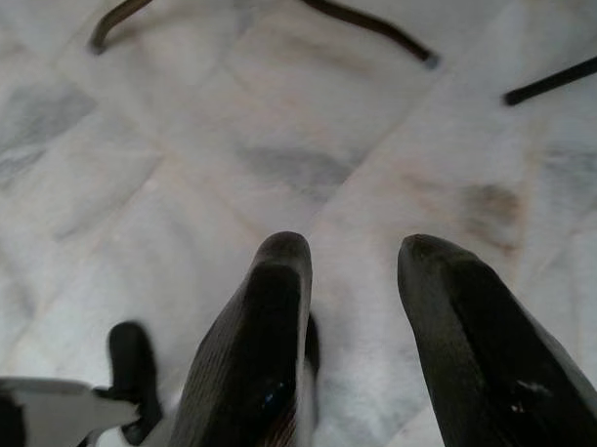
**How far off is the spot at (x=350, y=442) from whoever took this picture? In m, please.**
0.620 m

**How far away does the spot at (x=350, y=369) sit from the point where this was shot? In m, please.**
0.634 m

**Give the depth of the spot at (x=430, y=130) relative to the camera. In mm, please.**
677 mm

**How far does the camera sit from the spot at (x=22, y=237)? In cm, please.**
72.6 cm

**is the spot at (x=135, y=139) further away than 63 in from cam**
no

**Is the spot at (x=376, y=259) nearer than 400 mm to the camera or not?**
no

